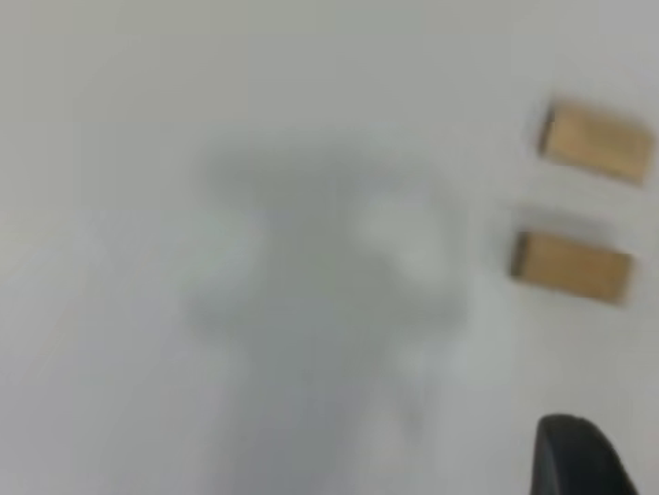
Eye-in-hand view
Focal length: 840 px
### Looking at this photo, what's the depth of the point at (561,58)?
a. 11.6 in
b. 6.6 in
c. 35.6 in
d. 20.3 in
d

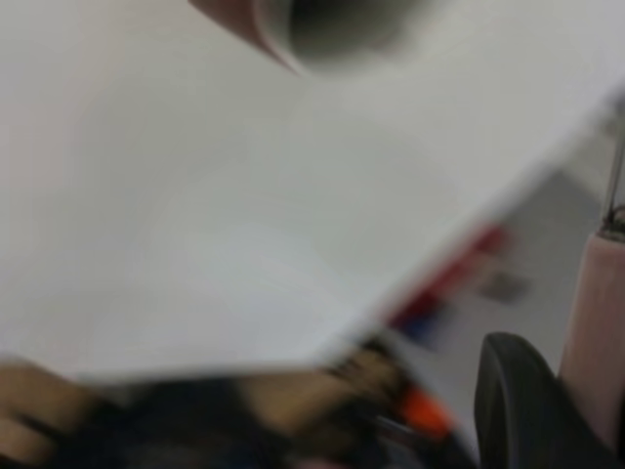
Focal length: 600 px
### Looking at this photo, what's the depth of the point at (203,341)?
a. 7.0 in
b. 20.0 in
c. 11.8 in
b

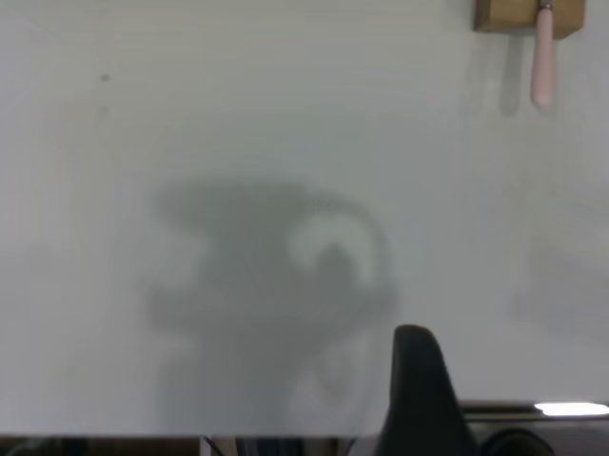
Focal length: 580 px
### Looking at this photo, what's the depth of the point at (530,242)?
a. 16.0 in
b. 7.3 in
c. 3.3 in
a

